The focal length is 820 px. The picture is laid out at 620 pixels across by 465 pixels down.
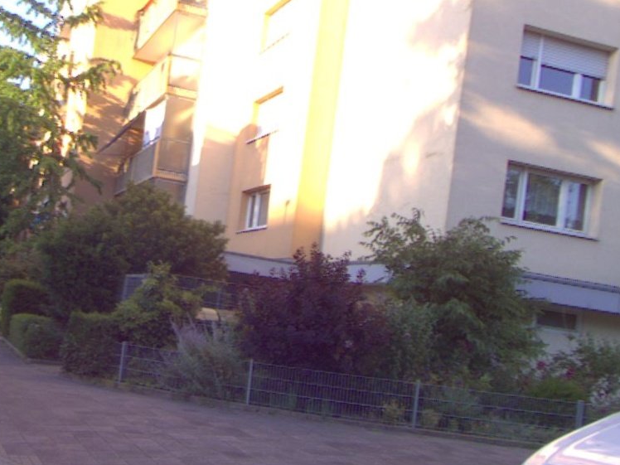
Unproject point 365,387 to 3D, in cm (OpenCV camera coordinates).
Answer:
(97, 270, 1504)

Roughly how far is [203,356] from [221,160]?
14.9m

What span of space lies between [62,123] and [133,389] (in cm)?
1935

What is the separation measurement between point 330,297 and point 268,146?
492 inches

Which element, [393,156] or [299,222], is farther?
[299,222]

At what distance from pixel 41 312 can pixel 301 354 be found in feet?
34.6

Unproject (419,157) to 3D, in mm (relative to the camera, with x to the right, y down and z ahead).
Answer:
(2319, -1560, 19018)

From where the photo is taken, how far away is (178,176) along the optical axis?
27.7 meters

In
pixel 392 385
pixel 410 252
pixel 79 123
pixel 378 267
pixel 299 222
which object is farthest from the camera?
pixel 79 123

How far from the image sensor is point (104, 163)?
108 ft

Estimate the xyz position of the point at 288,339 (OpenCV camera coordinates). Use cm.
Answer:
(-35, 157, 1268)

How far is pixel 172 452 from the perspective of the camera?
8.68m

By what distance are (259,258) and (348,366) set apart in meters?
11.5

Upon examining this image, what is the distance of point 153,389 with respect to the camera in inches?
523

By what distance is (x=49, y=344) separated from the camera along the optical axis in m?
16.1

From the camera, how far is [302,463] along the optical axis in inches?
353

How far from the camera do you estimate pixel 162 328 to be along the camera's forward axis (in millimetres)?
14126

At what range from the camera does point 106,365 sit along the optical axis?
46.0 ft

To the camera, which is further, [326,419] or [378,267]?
[378,267]

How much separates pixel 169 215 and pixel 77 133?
56.3 ft

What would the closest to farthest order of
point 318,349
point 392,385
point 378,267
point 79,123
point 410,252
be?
point 318,349 < point 392,385 < point 410,252 < point 378,267 < point 79,123

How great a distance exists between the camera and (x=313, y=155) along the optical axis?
2257cm

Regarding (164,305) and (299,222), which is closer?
(164,305)
